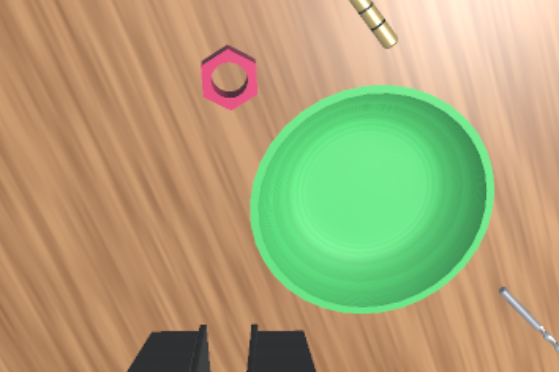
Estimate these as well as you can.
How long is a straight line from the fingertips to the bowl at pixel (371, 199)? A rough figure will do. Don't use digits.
sixteen centimetres

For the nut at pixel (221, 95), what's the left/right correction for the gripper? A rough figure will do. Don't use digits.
two centimetres to the left

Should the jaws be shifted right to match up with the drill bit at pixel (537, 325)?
yes

